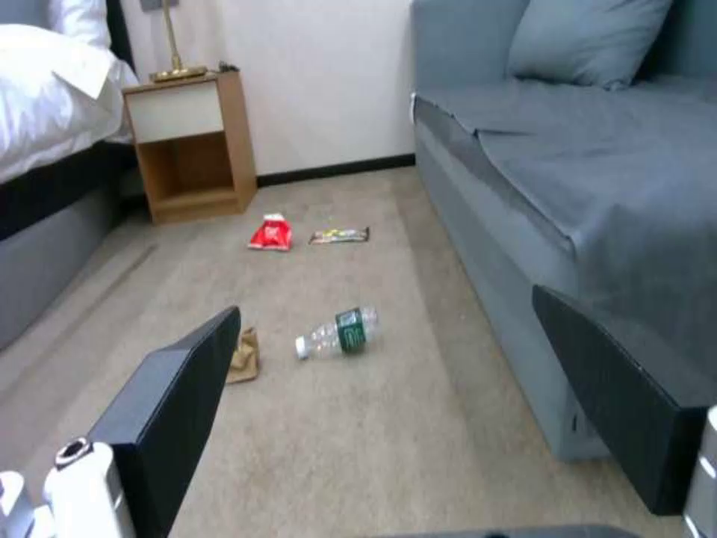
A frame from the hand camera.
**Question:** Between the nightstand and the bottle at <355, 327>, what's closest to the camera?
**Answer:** bottle

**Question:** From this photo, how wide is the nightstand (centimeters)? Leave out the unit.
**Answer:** 46.7

